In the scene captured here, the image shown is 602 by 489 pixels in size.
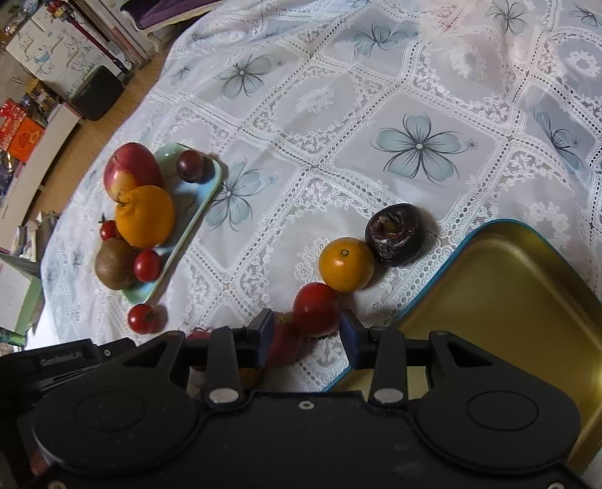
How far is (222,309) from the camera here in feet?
0.766

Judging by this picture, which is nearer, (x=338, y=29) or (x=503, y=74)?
(x=503, y=74)

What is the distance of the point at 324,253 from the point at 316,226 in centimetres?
4.4

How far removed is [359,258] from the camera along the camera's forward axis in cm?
17.5

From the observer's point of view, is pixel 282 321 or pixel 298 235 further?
pixel 298 235

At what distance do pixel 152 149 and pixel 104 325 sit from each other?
246mm

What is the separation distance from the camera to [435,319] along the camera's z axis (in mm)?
171

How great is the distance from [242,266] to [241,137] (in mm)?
149

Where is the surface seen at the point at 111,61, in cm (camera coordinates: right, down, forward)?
(-161.3, -153.6, 147.8)

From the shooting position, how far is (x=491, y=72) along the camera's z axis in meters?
0.196

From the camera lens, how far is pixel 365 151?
22.7 cm

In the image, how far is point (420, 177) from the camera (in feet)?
0.672

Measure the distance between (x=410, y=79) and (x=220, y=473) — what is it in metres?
0.326

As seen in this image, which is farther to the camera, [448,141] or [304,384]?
[448,141]

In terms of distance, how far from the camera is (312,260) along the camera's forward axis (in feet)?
0.704

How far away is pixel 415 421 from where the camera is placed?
48 millimetres

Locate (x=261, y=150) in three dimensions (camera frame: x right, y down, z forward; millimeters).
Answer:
(-46, -96, 262)

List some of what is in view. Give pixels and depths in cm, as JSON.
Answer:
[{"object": "gold metal tray", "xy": [507, 285], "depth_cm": 16.1}, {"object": "red plum tomato", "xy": [315, 308], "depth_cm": 17.7}, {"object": "small orange tomato", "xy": [346, 264], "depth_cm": 17.5}]
